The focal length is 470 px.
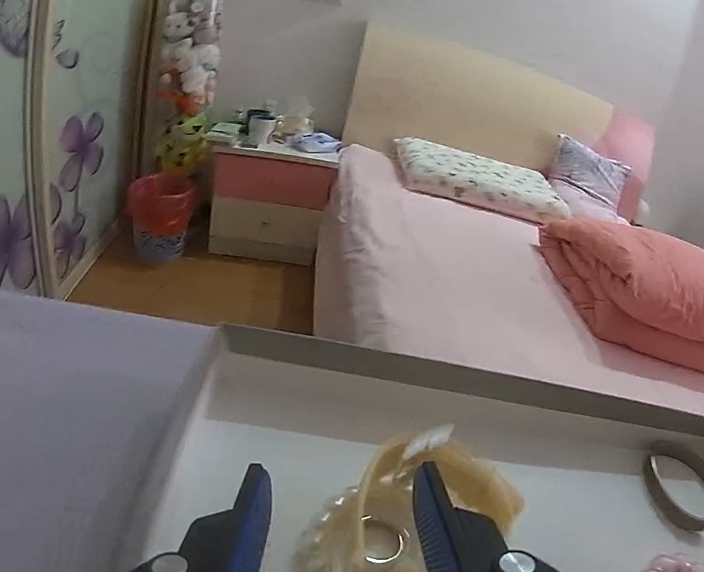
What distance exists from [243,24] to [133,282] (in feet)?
3.728

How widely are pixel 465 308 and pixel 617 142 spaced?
157.3 centimetres

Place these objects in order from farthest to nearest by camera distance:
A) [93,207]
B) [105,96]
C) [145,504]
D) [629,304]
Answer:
[93,207] > [105,96] > [629,304] > [145,504]

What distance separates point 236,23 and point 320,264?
1104 millimetres

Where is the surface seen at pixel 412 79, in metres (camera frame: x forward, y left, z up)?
(1.805, -0.248, 0.859)

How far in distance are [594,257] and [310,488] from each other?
3.836ft

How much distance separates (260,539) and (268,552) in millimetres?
62

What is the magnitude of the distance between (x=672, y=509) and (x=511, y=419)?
0.112 m

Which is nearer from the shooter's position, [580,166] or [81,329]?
[81,329]

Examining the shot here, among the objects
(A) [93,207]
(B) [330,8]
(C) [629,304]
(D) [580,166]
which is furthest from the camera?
(D) [580,166]

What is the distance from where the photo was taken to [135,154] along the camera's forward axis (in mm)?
1858

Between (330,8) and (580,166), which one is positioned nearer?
(330,8)

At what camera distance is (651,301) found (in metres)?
0.935

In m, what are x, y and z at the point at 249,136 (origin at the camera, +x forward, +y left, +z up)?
(1.711, 0.382, 0.580)

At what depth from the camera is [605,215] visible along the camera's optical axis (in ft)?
5.884

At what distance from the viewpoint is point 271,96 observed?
187.0 cm

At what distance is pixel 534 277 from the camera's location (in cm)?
123.6

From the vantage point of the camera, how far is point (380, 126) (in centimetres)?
188.9

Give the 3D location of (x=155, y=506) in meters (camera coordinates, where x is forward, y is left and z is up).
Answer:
(0.121, 0.060, -0.064)

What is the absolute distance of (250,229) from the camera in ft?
5.850

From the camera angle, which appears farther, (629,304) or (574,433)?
(629,304)

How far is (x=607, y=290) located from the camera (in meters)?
1.034

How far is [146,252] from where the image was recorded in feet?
5.470
